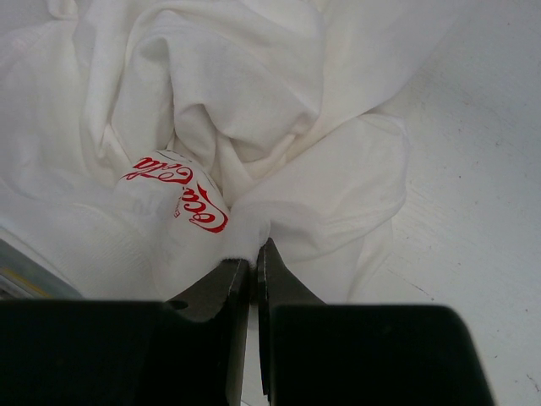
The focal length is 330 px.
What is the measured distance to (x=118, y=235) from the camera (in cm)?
15.5

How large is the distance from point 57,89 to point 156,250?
0.400 feet

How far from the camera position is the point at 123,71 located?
180 mm

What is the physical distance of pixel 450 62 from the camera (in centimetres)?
25.5

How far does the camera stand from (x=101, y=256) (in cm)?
15.3

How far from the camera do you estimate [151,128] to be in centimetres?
18.2

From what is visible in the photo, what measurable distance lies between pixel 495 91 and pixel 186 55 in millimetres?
235

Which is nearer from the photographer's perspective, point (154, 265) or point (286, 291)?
point (286, 291)

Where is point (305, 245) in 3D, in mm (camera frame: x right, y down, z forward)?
(19, 20, 180)

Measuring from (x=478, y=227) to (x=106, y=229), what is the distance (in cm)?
26.1

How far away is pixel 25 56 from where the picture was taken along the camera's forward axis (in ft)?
0.66

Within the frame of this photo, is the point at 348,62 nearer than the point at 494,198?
Yes

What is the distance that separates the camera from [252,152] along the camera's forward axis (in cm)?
19.8

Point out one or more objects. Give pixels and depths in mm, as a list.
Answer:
- shirt (246,93): 175 mm

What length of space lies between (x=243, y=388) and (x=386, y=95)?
202 mm

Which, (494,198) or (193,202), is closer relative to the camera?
(193,202)

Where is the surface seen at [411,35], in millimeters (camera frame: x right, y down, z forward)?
(102, -125, 238)

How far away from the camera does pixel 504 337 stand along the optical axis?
10.16 inches
